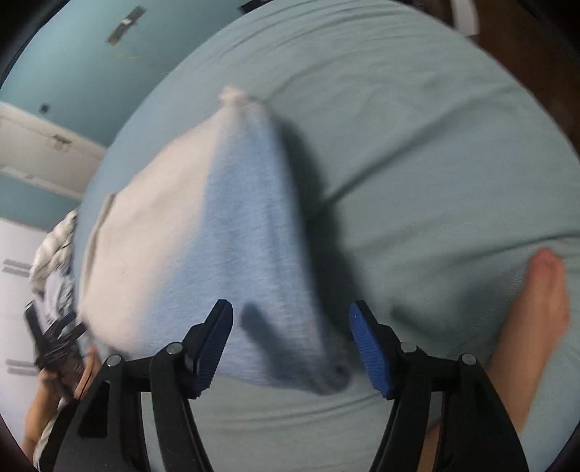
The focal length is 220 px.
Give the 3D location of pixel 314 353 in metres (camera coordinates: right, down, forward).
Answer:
(0.015, 0.059, 0.114)

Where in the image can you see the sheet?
(416,145)

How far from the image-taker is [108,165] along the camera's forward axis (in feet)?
1.550

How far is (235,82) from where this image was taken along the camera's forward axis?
242 mm

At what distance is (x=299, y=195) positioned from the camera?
0.516 ft

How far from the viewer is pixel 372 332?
0.084 metres

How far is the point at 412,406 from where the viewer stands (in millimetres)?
46

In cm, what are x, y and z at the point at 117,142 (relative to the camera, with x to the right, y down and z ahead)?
(-53.5, -32.9, 48.6)

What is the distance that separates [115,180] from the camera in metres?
0.396

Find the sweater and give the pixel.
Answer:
(189,236)

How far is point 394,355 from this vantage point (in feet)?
0.227

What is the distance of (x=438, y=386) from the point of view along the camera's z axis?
0.185ft
